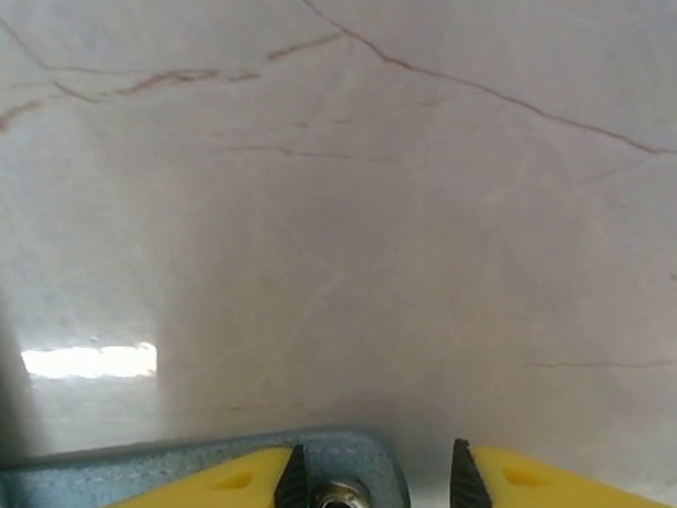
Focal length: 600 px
1. How far does point [226, 296] lie from the point of view of this shot, in mm?
Approximately 85 millimetres
2. So how far is point [226, 296] from point [578, 22], in mm?
Approximately 59 millimetres
3. Give me the depth of point [636, 188]. [mm]
Approximately 81 millimetres
4. Find the distance between point [224, 142] and point [426, 345]. [mm]
Approximately 41 millimetres
5. 100 millimetres: is point [224, 142] farther than that from the camera?
No
6. How far back from the lens is point [464, 487], in mm?
Approximately 82 millimetres
7. What depth does the camera see point [381, 55] at, in mm?
Approximately 75 millimetres
